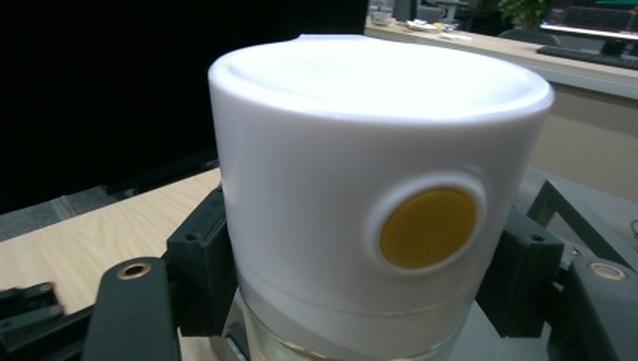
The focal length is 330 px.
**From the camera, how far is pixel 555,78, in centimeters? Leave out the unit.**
118.1

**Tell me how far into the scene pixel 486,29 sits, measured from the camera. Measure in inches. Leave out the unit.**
123.9

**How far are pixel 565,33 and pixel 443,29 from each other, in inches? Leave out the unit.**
22.9

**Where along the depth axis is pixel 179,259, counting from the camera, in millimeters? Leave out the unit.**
69

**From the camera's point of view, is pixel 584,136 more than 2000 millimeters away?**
No

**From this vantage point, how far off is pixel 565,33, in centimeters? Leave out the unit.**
146.9

